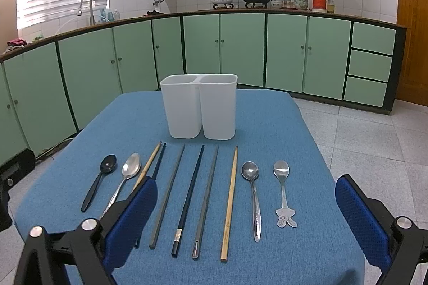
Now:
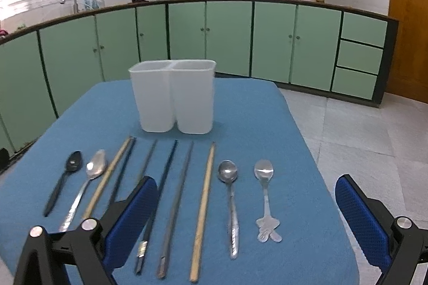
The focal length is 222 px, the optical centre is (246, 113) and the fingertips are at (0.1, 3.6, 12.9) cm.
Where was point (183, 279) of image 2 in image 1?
[214, 259]
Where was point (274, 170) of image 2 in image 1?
[290, 170]
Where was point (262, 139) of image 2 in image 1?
[279, 143]
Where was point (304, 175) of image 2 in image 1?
[316, 174]
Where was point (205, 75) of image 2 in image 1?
[229, 88]
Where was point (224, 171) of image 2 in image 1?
[247, 171]
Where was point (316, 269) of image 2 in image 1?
[326, 250]
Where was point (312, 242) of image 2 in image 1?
[323, 229]
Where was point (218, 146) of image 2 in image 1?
[241, 150]
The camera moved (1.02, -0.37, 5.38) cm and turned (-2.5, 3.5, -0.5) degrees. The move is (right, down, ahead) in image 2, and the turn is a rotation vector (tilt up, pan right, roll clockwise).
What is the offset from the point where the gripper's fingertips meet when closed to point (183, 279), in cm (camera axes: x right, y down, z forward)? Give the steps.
Same point in image 1: (214, 259)
Lens distortion: too large to triangulate
Depth by eye ≈ 16.9 cm
Right of the camera ≈ -6.3 cm
Down from the camera ≈ 16.5 cm
From the fingertips = (right, down, depth) − fingertips = (-6.3, 16.5, 16.9) − (0.1, 3.6, 12.9) = (-6.4, 12.9, 4.0) cm
Between the fingers? no
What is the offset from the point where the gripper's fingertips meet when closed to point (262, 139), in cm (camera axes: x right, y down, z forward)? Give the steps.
Same point in image 1: (279, 143)
Lens distortion: small
Without the rotation = (279, 143) rotated by (2.5, -3.5, 0.5) degrees = (265, 133)
Shift in y = 133 − 139 = -6 px, too small to triangulate
Depth by eye ≈ 39.3 cm
Right of the camera = (x − centre x) × depth / focal length = (262 − 246) × 39.3 / 222 = 2.8 cm
Down from the camera = (y − centre y) × depth / focal length = (139 − 113) × 39.3 / 222 = 4.6 cm
From the fingertips = (right, down, depth) − fingertips = (2.8, 4.6, 39.3) − (0.1, 3.6, 12.9) = (2.7, 1.0, 26.4) cm
Between the fingers? no
